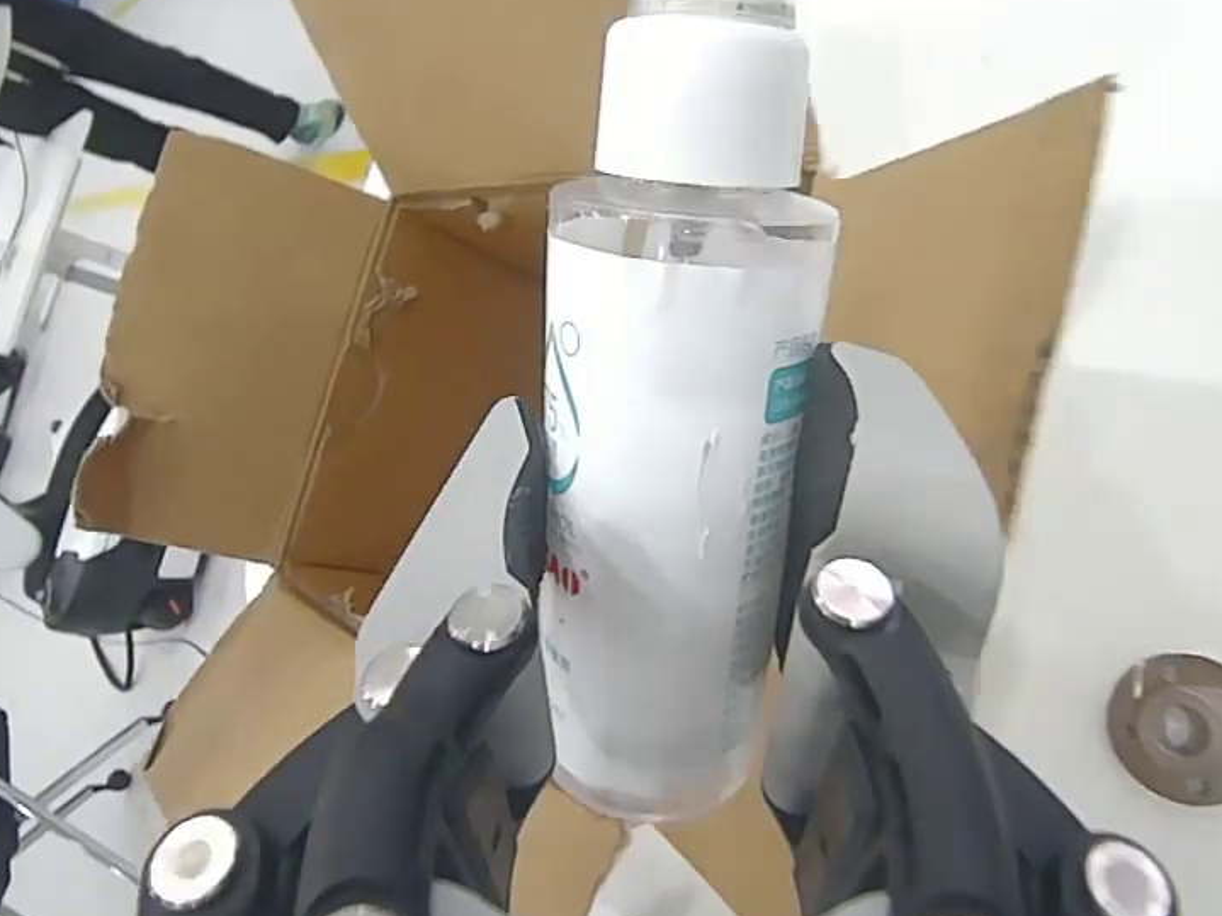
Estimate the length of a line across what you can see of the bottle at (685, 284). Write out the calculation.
Physical size ≈ 3.6 cm
Opposite edges: (548, 277), (827, 293)
Size in the image = √((827 - 548)² + (293 - 277)²) = 279 px
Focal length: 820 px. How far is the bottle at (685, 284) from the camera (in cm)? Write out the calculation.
Distance from the camera = focal length · physical size / size in the image = 820 · 3.6 / 279 = 10.6 cm
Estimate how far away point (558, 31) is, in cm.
32.3
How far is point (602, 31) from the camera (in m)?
0.308
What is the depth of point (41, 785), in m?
2.617
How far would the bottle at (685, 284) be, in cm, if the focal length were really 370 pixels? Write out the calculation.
Distance from the camera = focal length · physical size / size in the image = 370 · 3.6 / 279 = 4.8 cm
